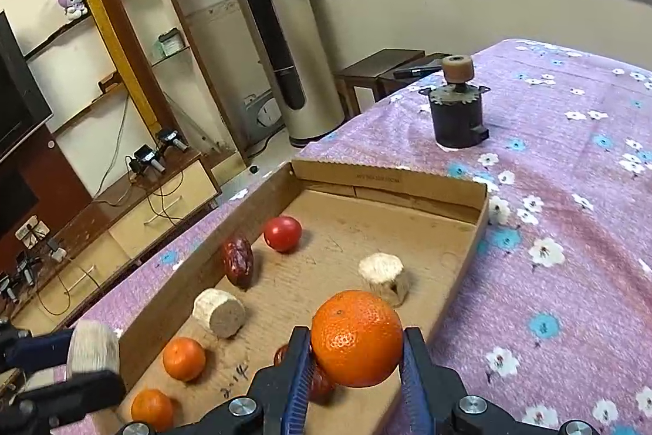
Input: Can you estimate how far the date at (x=235, y=251) is from the cardboard tray at (x=352, y=212) in millimeters? Reply in plain English.
Output: A straight line from the cardboard tray at (x=352, y=212) to the date at (x=235, y=251) would be 111 mm long.
Input: Quick one: depth of the date at (x=235, y=251) in millimeters? Reply in plain English.
Output: The estimated depth of the date at (x=235, y=251) from the camera is 292 mm.
Input: For a two-finger grasp, how wide is the orange at (x=355, y=328) in millimeters? Reply in plain English.
Output: The width across the orange at (x=355, y=328) works out to 29 mm.
Input: The orange at (x=355, y=328) — depth in millimeters? Reply in plain English.
Output: The orange at (x=355, y=328) is at a depth of 107 mm.
Input: Measure the width of the tomato at (x=280, y=233) from the image. In millimeters, please. Reply in plain English.
Output: The width across the tomato at (x=280, y=233) works out to 32 mm.
Input: Is the flowered cloth at (x=623, y=302) or is the cardboard tray at (x=352, y=212) the farther one from the camera? Reply in plain English.
Output: Of the flowered cloth at (x=623, y=302) and the cardboard tray at (x=352, y=212), the more distant from the viewpoint is the cardboard tray.
